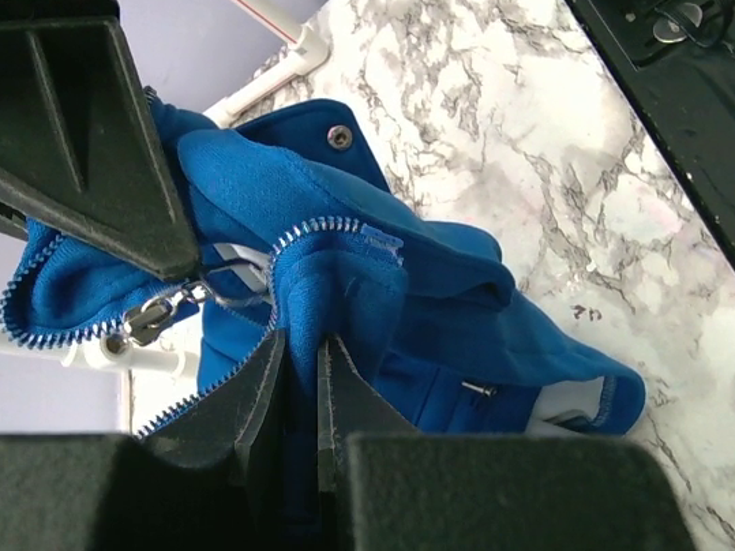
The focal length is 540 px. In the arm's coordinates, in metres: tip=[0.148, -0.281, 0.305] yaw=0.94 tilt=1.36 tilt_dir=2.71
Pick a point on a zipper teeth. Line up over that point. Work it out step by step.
Zipper teeth: at (326, 224)
Where the gripper would land: (622, 433)
Gap right in the image ≈ 0.015 m, ignoring height (the point only appears left of the landing spot because of the viewpoint)
Gap up in the image ≈ 0.031 m
Image right, in the arm's axes = (cos(yaw), sin(yaw)) = (cos(0.94), sin(0.94)) = (0.590, 0.808)
Image up, in the arm's axes = (-sin(yaw), cos(yaw)) = (-0.808, 0.590)
Move = gap right × image right + gap up × image up = 0.015 × (0.590, 0.808) + 0.031 × (-0.808, 0.590) = (-0.016, 0.030) m
Target = tip + move = (0.148, -0.281) + (-0.016, 0.030) = (0.132, -0.251) m
Distance to move = √((-0.016)² + 0.030²) = 0.034 m
Lined up before moving (within 0.02 m)? 0.034 ≥ 0.02, so no
